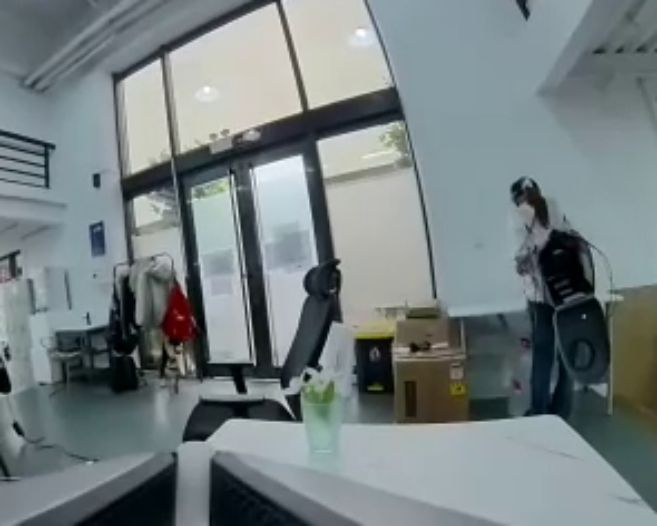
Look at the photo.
Question: At what distance from the camera does the spot at x=197, y=232 appear?
Answer: The camera is 373 centimeters from the spot at x=197, y=232.

Question: Tell me the distance from the viewpoint to the spot at x=61, y=96.
Answer: Around 372 centimeters.

Question: If I'm looking through this camera, how far away is the spot at x=217, y=192?
Answer: Approximately 366 centimeters.

Question: How far is the spot at x=486, y=335 away from the spot at x=179, y=252?
Answer: Straight line: 320 centimeters.

Question: Depth check: is the spot at x=486, y=335 in front of the spot at x=179, y=252 from the camera's point of view? Answer yes or no.
Answer: yes

Question: Tell me how far into the scene the spot at x=417, y=34 sits, measured from the camera.
Answer: The camera is 293 centimeters from the spot at x=417, y=34.

